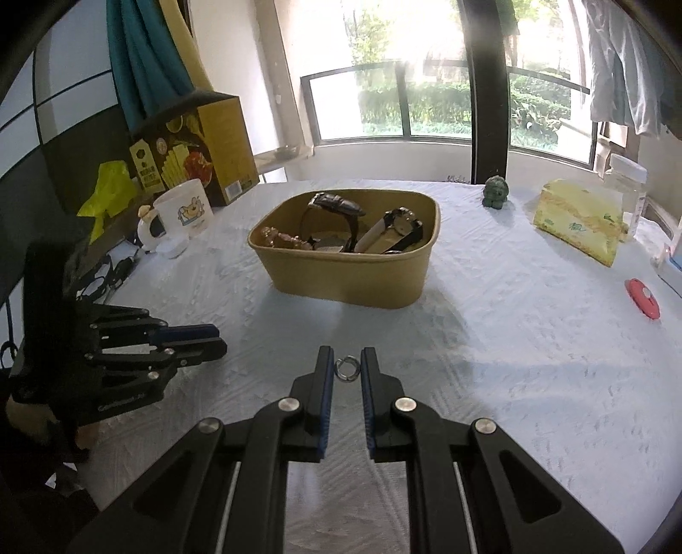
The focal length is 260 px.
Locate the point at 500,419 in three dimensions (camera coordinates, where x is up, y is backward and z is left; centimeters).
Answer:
(-8.1, -12.1, -9.4)

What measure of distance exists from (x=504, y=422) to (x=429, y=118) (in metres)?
2.002

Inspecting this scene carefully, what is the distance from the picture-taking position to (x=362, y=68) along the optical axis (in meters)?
1.431

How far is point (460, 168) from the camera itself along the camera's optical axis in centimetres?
159.7

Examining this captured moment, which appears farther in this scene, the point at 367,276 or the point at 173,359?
the point at 367,276

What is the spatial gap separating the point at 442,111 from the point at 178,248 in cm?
190.2

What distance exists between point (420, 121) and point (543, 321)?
1.933 metres

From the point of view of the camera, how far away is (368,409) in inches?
3.15

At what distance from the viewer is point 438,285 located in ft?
0.715

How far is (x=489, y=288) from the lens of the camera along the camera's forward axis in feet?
0.664

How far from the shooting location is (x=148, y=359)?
12.6 cm

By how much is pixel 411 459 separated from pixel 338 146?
84.04 inches

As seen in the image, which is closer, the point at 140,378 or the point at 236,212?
the point at 140,378

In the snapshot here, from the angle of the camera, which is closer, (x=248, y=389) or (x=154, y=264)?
(x=248, y=389)

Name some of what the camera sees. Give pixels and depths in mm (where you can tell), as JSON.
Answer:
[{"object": "jar", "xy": [627, 179]}, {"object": "red disc", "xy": [644, 298]}, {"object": "small silver ring", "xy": [346, 367]}, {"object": "white mug", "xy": [186, 211], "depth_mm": 362}, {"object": "yellow tissue pack", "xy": [580, 222]}, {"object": "yellow carton", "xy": [200, 149], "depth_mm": 390}]

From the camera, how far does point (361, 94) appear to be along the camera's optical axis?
5.215 feet

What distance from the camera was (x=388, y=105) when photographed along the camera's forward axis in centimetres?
159.0

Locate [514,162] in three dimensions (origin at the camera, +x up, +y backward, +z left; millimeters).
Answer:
(846, -1369, -1168)
